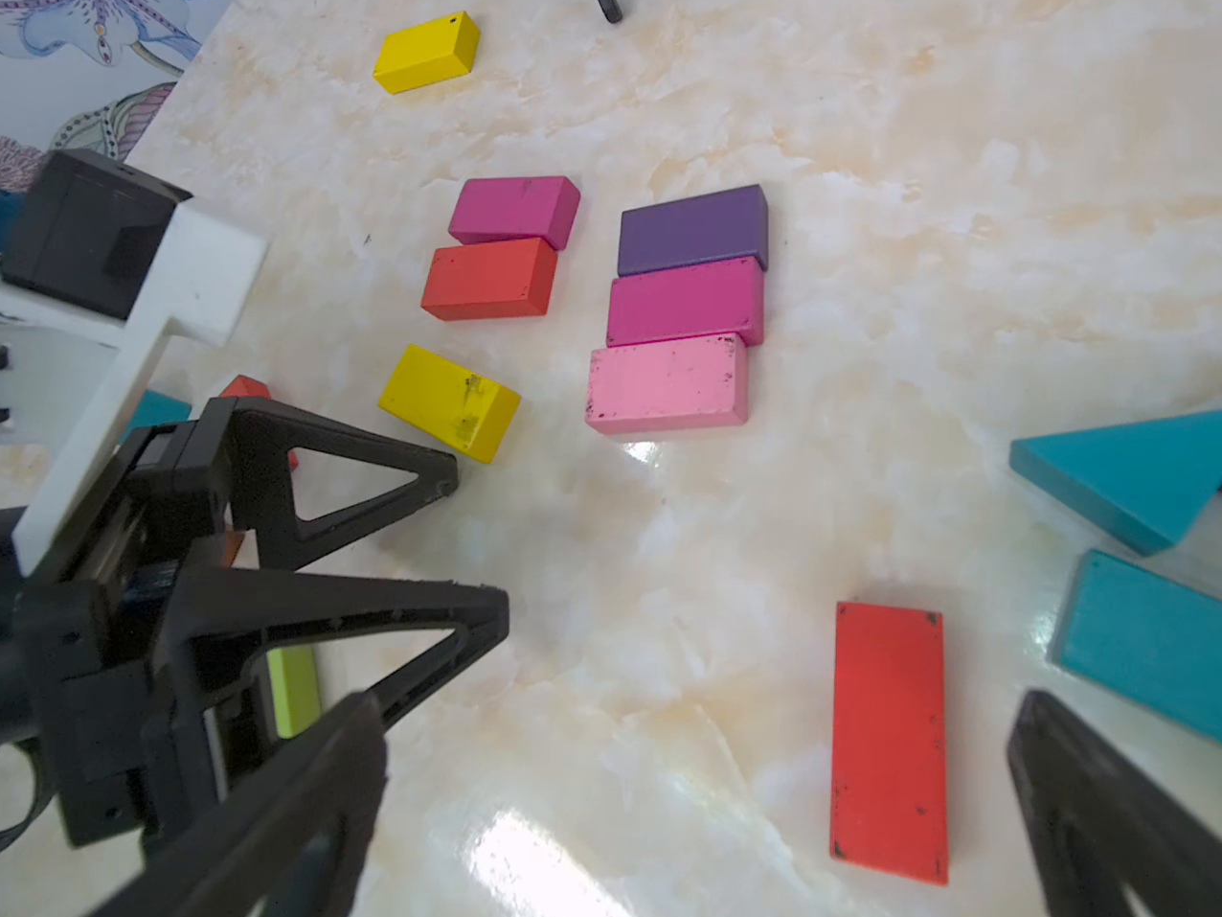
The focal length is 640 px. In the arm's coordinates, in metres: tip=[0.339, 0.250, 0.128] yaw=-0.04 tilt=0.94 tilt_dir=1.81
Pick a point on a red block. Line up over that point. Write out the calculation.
Red block: pixel (892, 644)
Spot straight below the gripper: (834, 714)
Gap right in the picture ≈ 0.020 m
Gap up in the picture ≈ 0.017 m
Picture right, in the arm's axes = (cos(yaw), sin(yaw)) = (cos(-0.04), sin(-0.04)) = (0.999, -0.040)
Picture up, in the arm's axes = (-sin(yaw), cos(yaw)) = (0.040, 0.999)
Move = gap right * picture right + gap up * picture up = 0.020 * (0.999, -0.040) + 0.017 * (0.040, 0.999) = (0.021, 0.016) m
Goal = tip + move = (0.339, 0.250) + (0.021, 0.016) = (0.360, 0.266) m
Distance to move = sqrt(0.021^2 + 0.016^2) = 0.026 m
Lined up to begin with (within 0.02 m)? 0.026 >= 0.02, so no
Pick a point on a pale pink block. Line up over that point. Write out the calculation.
Pale pink block: pixel (674, 384)
Spot straight below the gripper: (834, 714)
Gap right in the picture ≈ -0.047 m
Gap up in the picture ≈ 0.100 m
Picture right, in the arm's axes = (cos(yaw), sin(yaw)) = (cos(-0.04), sin(-0.04)) = (0.999, -0.040)
Picture up, in the arm's axes = (-sin(yaw), cos(yaw)) = (0.040, 0.999)
Move = gap right * picture right + gap up * picture up = -0.047 * (0.999, -0.040) + 0.100 * (0.040, 0.999) = (-0.043, 0.102) m
Goal = tip + move = (0.339, 0.250) + (-0.043, 0.102) = (0.296, 0.352) m
Distance to move = sqrt((-0.043)^2 + 0.102^2) = 0.111 m
Lined up to begin with (within 0.02 m)? 0.111 >= 0.02, so no
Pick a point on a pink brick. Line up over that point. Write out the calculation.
Pink brick: pixel (509, 209)
Spot straight below the gripper: (834, 714)
Gap right in the picture ≈ -0.132 m
Gap up in the picture ≈ 0.195 m
Picture right, in the arm's axes = (cos(yaw), sin(yaw)) = (cos(-0.04), sin(-0.04)) = (0.999, -0.040)
Picture up, in the arm's axes = (-sin(yaw), cos(yaw)) = (0.040, 0.999)
Move = gap right * picture right + gap up * picture up = -0.132 * (0.999, -0.040) + 0.195 * (0.040, 0.999) = (-0.124, 0.200) m
Goal = tip + move = (0.339, 0.250) + (-0.124, 0.200) = (0.215, 0.450) m
Distance to move = sqrt((-0.124)^2 + 0.200^2) = 0.235 m
Lined up to begin with (within 0.02 m)? 0.235 >= 0.02, so no
